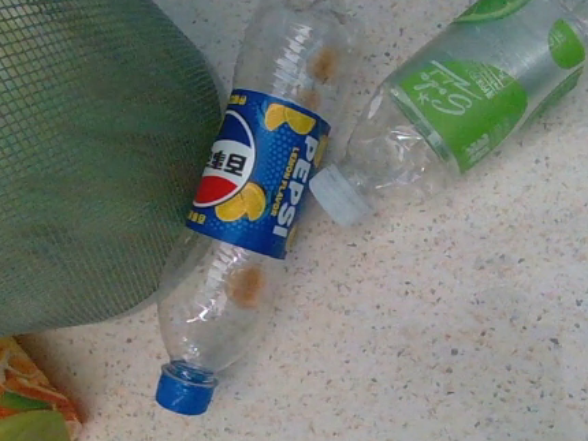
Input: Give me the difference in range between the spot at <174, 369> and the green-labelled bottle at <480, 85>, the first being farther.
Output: 5.2 cm
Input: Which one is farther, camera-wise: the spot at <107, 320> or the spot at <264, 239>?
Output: The spot at <107, 320>
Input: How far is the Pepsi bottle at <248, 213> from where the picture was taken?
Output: 26.8 cm
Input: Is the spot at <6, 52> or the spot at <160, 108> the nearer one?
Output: The spot at <6, 52>
